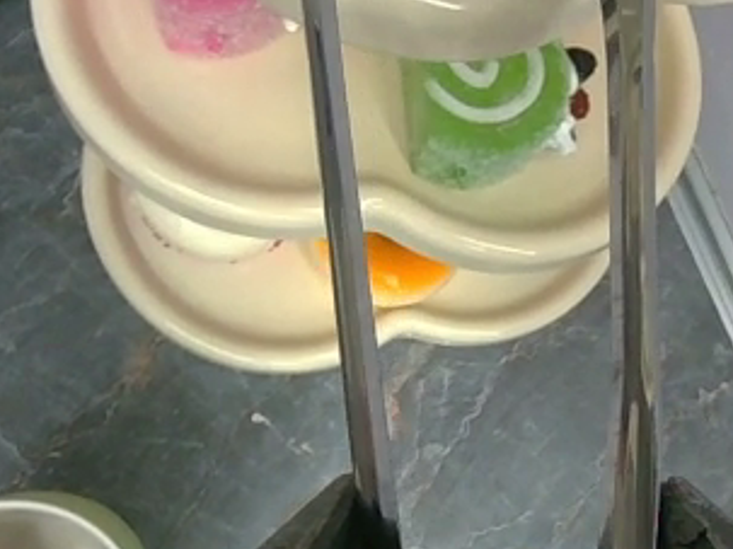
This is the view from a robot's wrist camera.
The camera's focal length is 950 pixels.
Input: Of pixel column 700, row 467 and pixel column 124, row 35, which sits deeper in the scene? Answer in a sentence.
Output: Between pixel column 124, row 35 and pixel column 700, row 467, the one that lies farther from the camera is pixel column 700, row 467.
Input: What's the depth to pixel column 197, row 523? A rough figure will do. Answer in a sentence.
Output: In this image, the depth of pixel column 197, row 523 is roughly 43 centimeters.
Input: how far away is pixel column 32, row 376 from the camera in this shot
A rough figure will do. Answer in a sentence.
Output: Relative to the camera, pixel column 32, row 376 sits at a depth of 43 centimeters.
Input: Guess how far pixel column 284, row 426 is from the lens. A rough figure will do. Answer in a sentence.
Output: The estimated depth of pixel column 284, row 426 from the camera is 44 centimeters.
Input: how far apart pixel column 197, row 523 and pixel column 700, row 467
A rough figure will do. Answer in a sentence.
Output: The actual distance between pixel column 197, row 523 and pixel column 700, row 467 is close to 25 centimeters.
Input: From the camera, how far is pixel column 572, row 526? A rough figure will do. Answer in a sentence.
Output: Pixel column 572, row 526 lies at roughly 45 centimeters from the camera.
